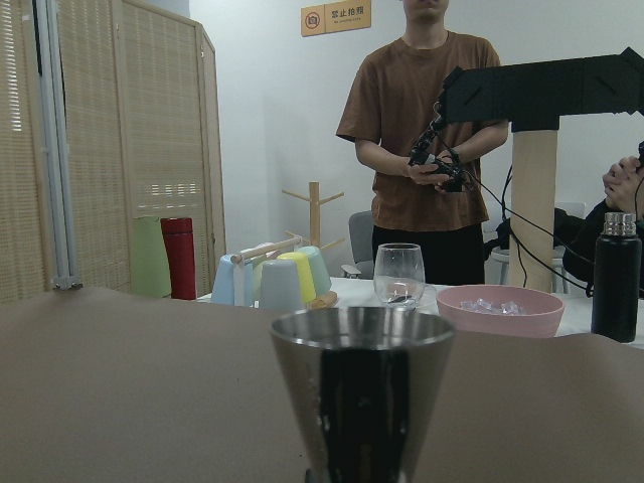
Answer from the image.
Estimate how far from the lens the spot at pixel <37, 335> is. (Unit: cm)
I'd say 60.0 cm.
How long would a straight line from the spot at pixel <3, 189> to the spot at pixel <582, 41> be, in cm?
Roughly 233.0 cm.
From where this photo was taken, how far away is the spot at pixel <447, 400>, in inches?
16.0 in or so.
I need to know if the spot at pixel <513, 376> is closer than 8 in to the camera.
no
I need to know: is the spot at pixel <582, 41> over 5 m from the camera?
no
